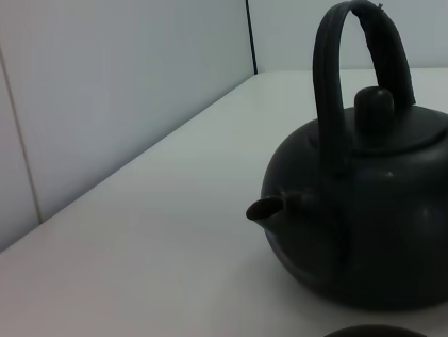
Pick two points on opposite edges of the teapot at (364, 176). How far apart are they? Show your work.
Real size ≈ 12.1 cm
Edge pixels: (272, 250), (444, 113)
Apparent size = √((444 − 272)² + (250 − 113)²) = 220 px
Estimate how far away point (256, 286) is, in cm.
38.4
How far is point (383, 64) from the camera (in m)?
0.382
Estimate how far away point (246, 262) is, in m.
0.411
